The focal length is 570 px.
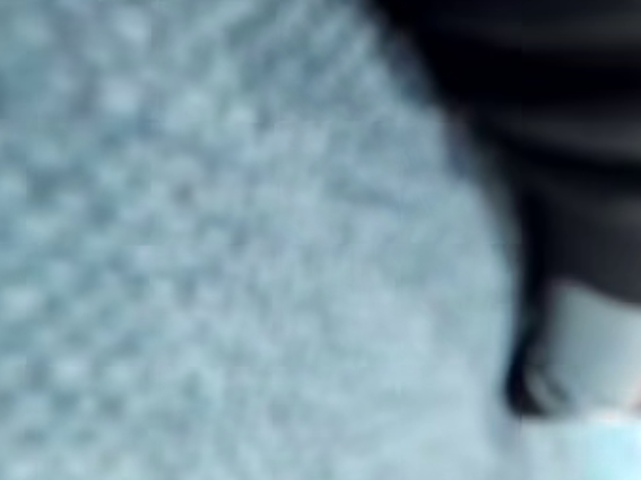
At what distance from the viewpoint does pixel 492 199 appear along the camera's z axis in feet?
0.30

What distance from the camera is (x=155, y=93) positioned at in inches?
1.83

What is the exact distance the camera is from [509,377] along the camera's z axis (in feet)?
0.37

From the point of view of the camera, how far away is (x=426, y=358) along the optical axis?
0.300 ft

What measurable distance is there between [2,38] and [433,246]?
0.205ft

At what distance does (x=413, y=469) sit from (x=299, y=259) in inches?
2.17

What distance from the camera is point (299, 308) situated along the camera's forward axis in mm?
62

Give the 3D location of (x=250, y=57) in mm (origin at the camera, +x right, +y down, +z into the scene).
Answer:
(-7, -17, 53)

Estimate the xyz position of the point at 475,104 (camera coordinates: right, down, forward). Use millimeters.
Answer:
(20, -17, 75)

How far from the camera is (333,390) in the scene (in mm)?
74

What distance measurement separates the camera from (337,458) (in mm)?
77

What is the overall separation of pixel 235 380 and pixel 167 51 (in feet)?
0.10

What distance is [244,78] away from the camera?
53 millimetres

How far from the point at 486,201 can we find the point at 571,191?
2.1cm

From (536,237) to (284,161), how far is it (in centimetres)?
4.8

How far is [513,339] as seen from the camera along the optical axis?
107 millimetres

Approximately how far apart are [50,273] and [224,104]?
0.070ft

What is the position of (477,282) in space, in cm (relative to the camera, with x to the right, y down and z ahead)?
(2.5, 0.7, 9.4)
